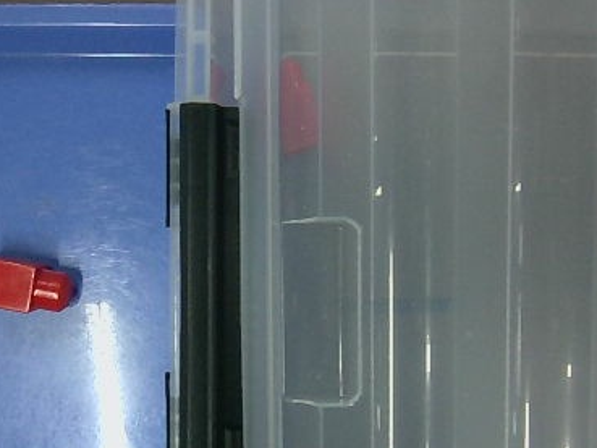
Q: am i right that the spot at pixel column 258, row 393 is further from camera than the spot at pixel column 12, row 120
Return a boolean.
A: false
Q: For this image, determine the depth of the spot at pixel column 238, row 316. No need to be exact.
A: Roughly 33 cm from the viewpoint.
Q: How far into the scene is the spot at pixel column 542, row 44, counting from the camera? No need to be exact.
A: It's about 34 cm away.
Q: Estimate how far from the lens the spot at pixel column 86, row 397 is. No need to be exact.
A: 49 cm, roughly.
Q: Of the two, the spot at pixel column 211, row 154 and the spot at pixel column 46, row 194, which one is farther back?
A: It would be the spot at pixel column 46, row 194.
Q: Please determine how far apart the spot at pixel column 12, row 120 and the spot at pixel column 258, row 393 are. No need to be exact.
A: Close to 28 cm.
